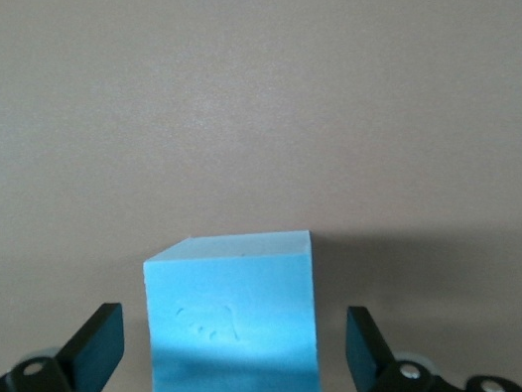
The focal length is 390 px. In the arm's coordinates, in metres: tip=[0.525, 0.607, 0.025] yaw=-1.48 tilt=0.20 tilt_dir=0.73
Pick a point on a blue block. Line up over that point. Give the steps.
Blue block: at (233, 326)
Going straight down, the gripper lands at: (238, 313)
Gap right in the picture ≈ 0.003 m
Gap up in the picture ≈ 0.004 m
Picture right, in the arm's axes = (cos(yaw), sin(yaw)) = (cos(-1.48), sin(-1.48)) = (0.091, -0.996)
Picture up, in the arm's axes = (-sin(yaw), cos(yaw)) = (0.996, 0.091)
Move = gap right × picture right + gap up × picture up = 0.003 × (0.091, -0.996) + 0.004 × (0.996, 0.091) = (0.004, -0.003) m
New position = tip + move = (0.525, 0.607) + (0.004, -0.003) = (0.529, 0.604) m
Distance to move = √(0.004² + (-0.003)²) = 0.005 m
Lined up already (within 0.02 m)? 0.005 < 0.02, so yes
